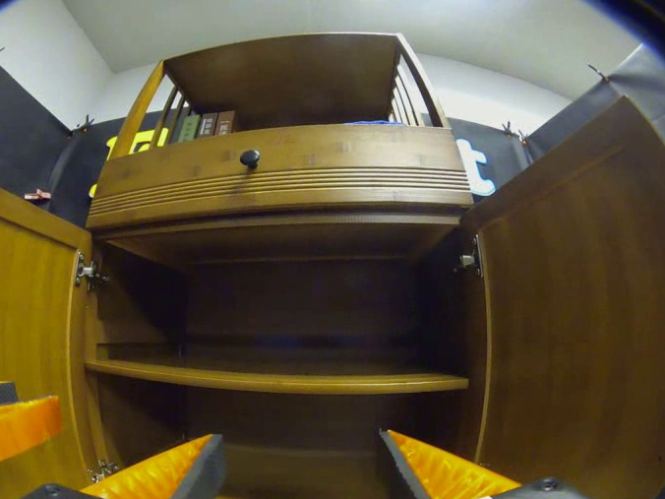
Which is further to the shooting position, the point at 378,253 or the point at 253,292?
the point at 253,292

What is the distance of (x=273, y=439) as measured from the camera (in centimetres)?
58.7

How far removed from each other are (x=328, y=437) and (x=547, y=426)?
0.556 m

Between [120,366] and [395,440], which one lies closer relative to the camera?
[395,440]

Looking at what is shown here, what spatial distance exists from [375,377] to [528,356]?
8.02 inches

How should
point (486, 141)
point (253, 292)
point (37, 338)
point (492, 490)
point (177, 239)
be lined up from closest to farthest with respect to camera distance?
point (492, 490)
point (37, 338)
point (177, 239)
point (253, 292)
point (486, 141)

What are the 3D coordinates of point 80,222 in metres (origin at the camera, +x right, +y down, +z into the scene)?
(-0.832, -0.141, 0.810)

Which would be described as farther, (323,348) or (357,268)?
(357,268)

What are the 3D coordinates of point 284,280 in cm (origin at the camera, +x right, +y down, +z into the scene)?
(-10.3, 7.7, 67.3)

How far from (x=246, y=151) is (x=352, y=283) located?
402 mm

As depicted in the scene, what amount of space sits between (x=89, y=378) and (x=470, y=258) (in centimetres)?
55.1

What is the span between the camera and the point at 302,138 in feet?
1.374

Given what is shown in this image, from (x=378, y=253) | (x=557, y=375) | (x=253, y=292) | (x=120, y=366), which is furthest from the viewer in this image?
(x=253, y=292)

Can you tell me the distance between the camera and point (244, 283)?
668 millimetres

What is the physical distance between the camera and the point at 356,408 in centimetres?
62.4

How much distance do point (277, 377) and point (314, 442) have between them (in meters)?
0.391

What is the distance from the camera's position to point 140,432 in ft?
1.334

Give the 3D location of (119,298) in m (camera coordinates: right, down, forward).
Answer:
(-0.351, 0.081, 0.430)

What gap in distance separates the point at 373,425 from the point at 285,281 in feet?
1.398

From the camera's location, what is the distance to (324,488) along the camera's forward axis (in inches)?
17.41

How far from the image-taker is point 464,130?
1.166 metres

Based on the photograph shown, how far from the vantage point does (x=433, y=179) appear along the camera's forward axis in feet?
1.262

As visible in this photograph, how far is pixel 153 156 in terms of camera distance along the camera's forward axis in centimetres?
42.3
